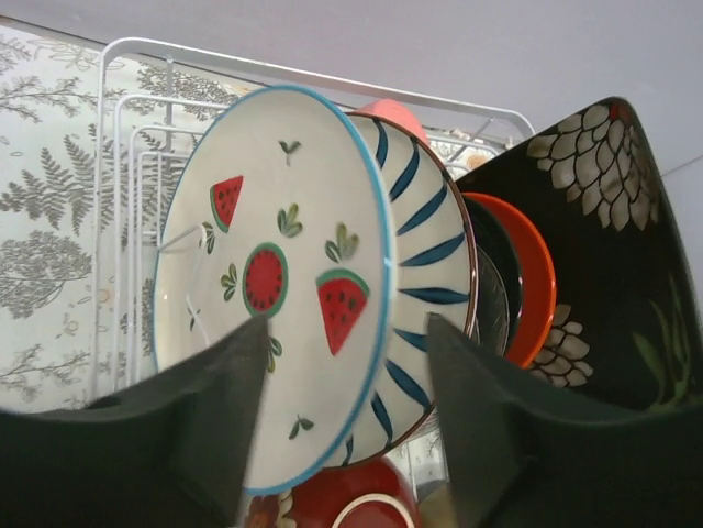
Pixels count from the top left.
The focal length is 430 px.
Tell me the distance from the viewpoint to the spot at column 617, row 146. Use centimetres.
25 cm
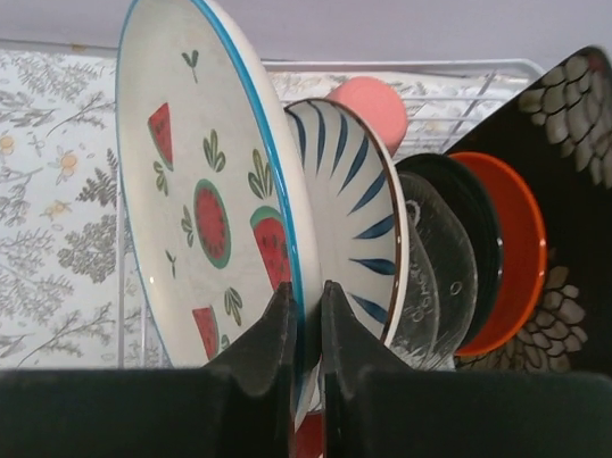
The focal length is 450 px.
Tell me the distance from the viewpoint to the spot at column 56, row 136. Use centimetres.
41 cm
